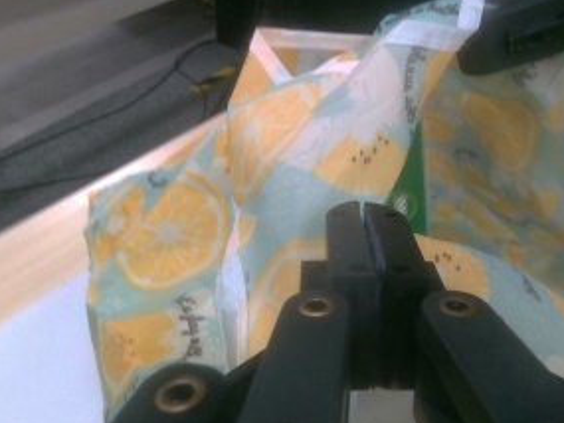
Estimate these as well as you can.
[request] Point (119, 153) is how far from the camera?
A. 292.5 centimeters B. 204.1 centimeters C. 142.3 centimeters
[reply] C
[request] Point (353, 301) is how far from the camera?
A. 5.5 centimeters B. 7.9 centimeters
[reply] B
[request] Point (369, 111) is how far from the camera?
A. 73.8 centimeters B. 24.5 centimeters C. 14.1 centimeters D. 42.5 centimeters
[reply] C
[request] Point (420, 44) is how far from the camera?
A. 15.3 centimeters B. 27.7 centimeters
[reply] A
